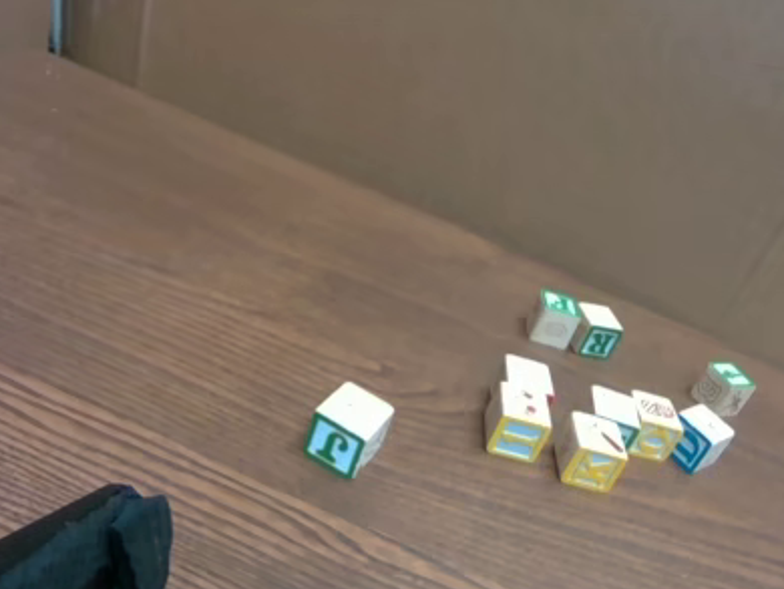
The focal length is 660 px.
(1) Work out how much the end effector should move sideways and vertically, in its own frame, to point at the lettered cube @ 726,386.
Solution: 19.4 cm right, then 20.3 cm down
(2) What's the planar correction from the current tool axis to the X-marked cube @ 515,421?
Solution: 2.7 cm right, then 14.9 cm down
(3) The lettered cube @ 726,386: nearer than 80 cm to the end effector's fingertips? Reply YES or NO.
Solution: YES
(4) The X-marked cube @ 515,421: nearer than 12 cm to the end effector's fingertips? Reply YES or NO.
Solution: NO
